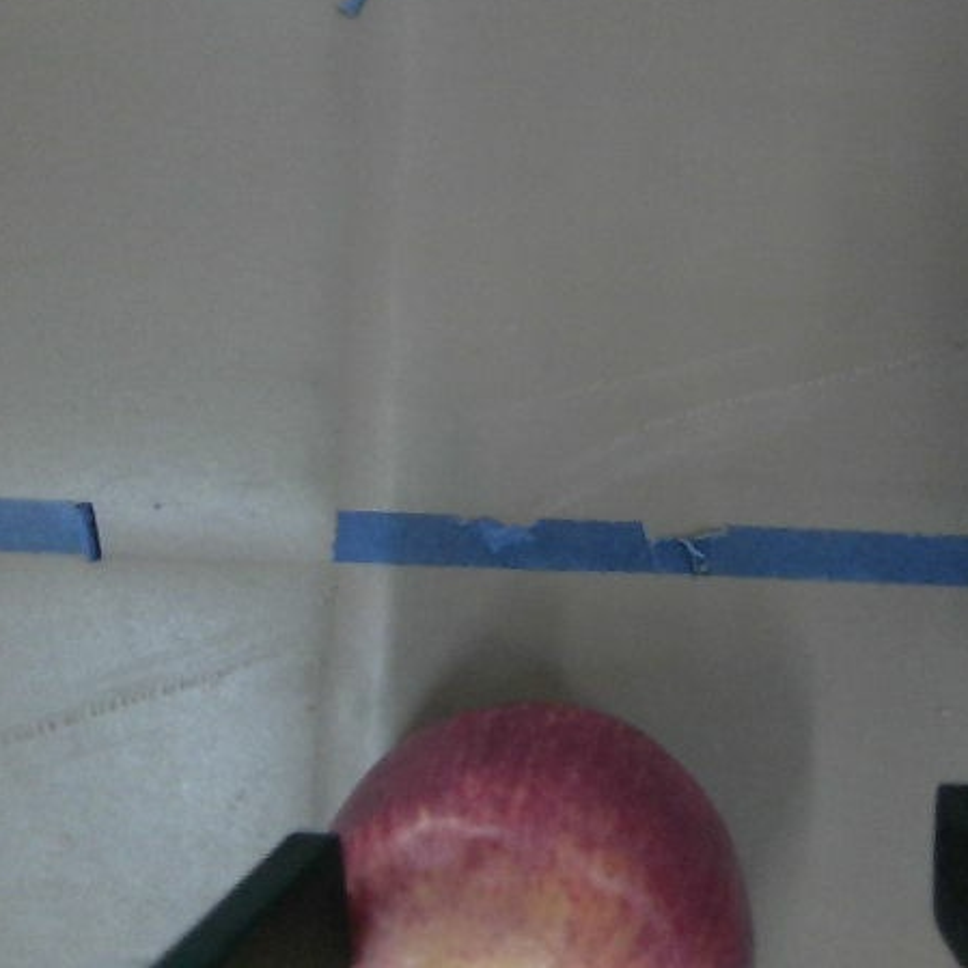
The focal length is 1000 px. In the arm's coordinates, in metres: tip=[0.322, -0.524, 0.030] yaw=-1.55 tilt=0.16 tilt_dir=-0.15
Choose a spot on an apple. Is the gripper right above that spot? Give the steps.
Apple: at (529, 833)
Spot straight below the gripper: (623, 811)
Offset right in the picture ≈ -0.015 m
Offset up in the picture ≈ 0.001 m
Picture right, in the arm's axes = (cos(yaw), sin(yaw)) = (cos(-1.55), sin(-1.55)) = (0.021, -1.000)
Picture up, in the arm's axes = (-sin(yaw), cos(yaw)) = (1.000, 0.021)
Move = offset right × picture right + offset up × picture up = -0.015 × (0.021, -1.000) + 0.001 × (1.000, 0.021) = (0.001, 0.015) m
Goal = tip + move = (0.322, -0.524) + (0.001, 0.015) = (0.323, -0.509) m
Distance to move = √(0.001² + 0.015²) = 0.015 m
Lined up (within 0.02 m)? 0.015 < 0.02, so yes
